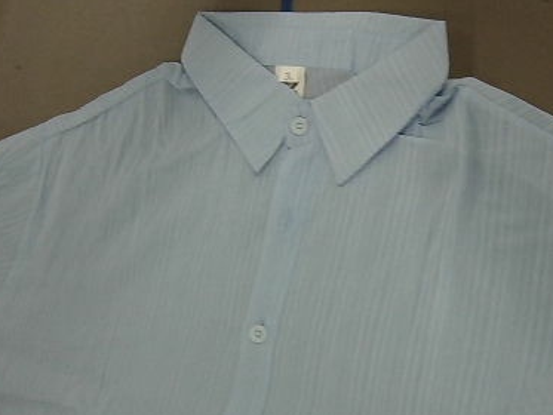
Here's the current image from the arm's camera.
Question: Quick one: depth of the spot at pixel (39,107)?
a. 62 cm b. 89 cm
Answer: a. 62 cm

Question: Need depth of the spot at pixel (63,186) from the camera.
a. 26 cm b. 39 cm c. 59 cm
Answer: c. 59 cm

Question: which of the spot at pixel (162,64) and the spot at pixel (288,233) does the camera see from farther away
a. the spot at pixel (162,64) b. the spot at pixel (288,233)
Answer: a. the spot at pixel (162,64)

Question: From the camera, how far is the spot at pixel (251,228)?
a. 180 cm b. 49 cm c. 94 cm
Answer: b. 49 cm

